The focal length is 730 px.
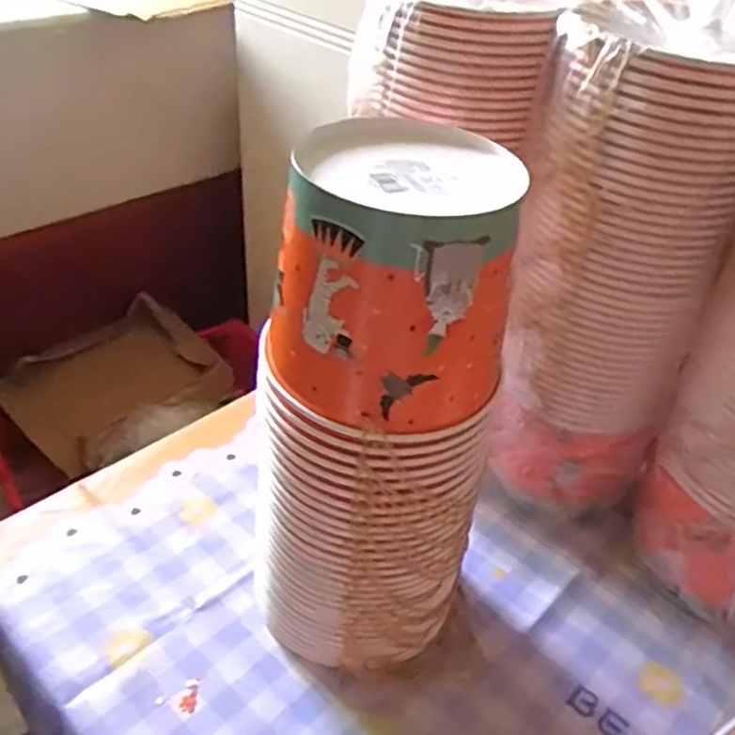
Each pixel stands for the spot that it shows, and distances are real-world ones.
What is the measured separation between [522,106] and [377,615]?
401 millimetres

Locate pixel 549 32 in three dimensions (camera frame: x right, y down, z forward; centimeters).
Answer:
(13.2, -24.4, 52.8)

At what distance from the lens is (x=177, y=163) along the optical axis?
49.75 inches

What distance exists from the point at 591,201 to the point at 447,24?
16.8cm

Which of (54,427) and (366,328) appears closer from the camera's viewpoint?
(366,328)

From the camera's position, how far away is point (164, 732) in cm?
52.5

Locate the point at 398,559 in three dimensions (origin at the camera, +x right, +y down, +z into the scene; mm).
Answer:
(22, 132, 498)

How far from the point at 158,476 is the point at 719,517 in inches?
19.91

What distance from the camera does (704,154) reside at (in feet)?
1.574

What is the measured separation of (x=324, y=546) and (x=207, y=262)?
0.922 m

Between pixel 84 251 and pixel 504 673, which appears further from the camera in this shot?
pixel 84 251

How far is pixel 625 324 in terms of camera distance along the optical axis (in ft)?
1.892

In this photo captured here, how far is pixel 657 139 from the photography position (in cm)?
48.5

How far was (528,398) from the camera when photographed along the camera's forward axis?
63.7 centimetres

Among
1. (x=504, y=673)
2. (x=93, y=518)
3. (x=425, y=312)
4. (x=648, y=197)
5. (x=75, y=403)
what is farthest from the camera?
(x=75, y=403)

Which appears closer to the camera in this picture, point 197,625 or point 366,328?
point 366,328

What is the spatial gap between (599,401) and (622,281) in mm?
114

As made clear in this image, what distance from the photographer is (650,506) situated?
0.651 meters

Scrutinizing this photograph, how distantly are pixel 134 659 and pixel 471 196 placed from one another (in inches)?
16.95

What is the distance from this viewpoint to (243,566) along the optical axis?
0.638 metres

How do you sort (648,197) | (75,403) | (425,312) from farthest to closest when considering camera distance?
(75,403), (648,197), (425,312)

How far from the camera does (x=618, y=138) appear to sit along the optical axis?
49.5cm

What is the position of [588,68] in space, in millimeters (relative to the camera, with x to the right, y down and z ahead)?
(147, -198, 481)
